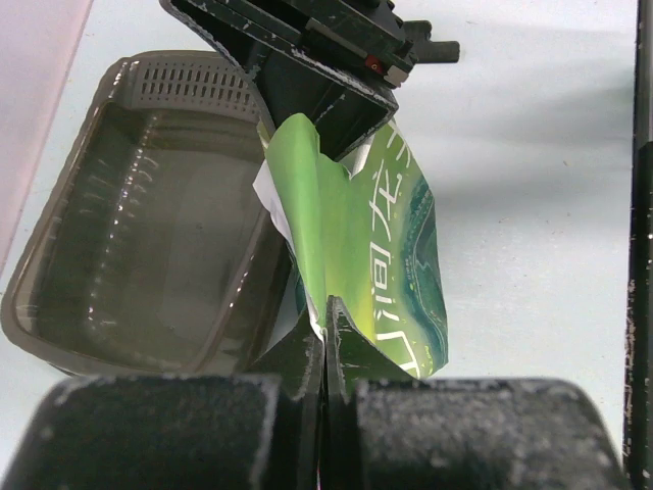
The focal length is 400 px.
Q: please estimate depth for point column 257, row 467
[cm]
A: 3.3 cm
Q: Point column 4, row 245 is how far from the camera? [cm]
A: 50.6 cm
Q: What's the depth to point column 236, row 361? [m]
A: 0.336 m
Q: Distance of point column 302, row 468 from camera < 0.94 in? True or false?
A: false
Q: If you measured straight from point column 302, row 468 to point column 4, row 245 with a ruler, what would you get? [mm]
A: 610 mm
